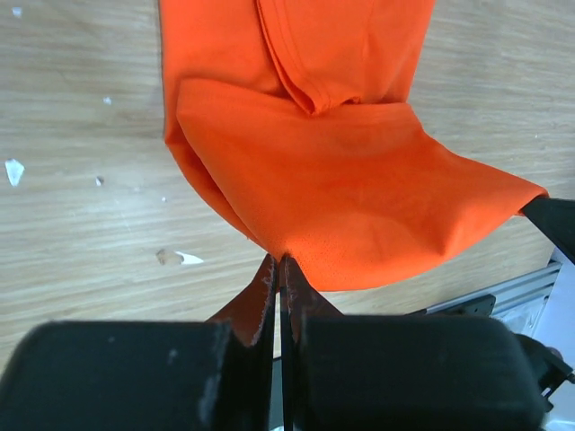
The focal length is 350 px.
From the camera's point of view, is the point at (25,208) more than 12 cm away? Yes
